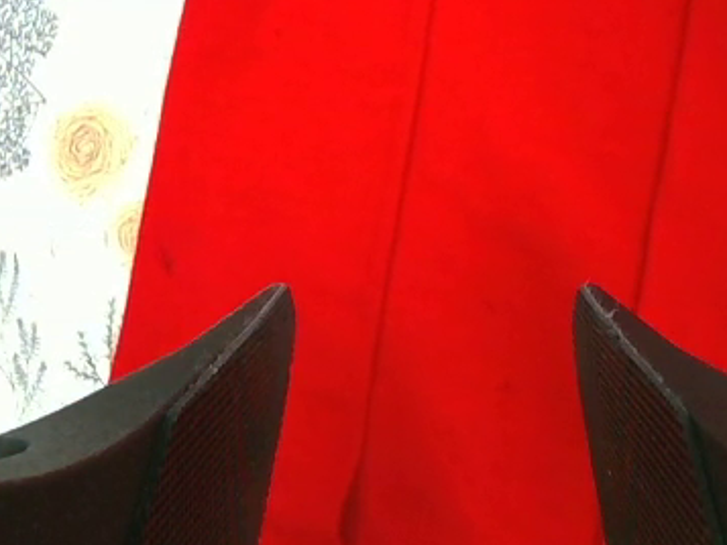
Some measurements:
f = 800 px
depth to the surface at (x=251, y=208): 29 cm.
the surface at (x=96, y=230) to the surface at (x=180, y=525) straight line: 24 cm.
the surface at (x=96, y=230) depth value: 31 cm.
the surface at (x=251, y=208) to the surface at (x=351, y=485) dist: 10 cm.
closest between the surface at (x=351, y=485) and the surface at (x=180, y=525): The surface at (x=180, y=525).
